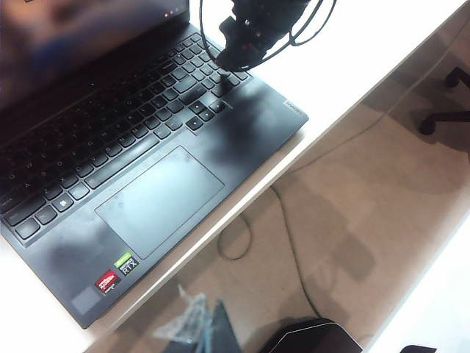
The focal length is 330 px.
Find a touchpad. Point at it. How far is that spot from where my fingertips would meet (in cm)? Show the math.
Where the fingertips would meet: at (208, 311), depth: about 9.5 cm
Touchpad: at (158, 198), depth: about 36.6 cm
Forward = object depth - fingertip depth = 36.6 - 9.5 = 27.1 cm
Right of the fingertips: about -8.2 cm
Down from the fingertips: about -1.4 cm
Straight-line distance = sqrt(forward^2 + right^2 + down^2) = sqrt(27.1^2 + (-8.2)^2 + (-1.4)^2) = 28.3 cm
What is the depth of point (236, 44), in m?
0.363
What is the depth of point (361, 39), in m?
0.583
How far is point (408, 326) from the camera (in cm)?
36.6
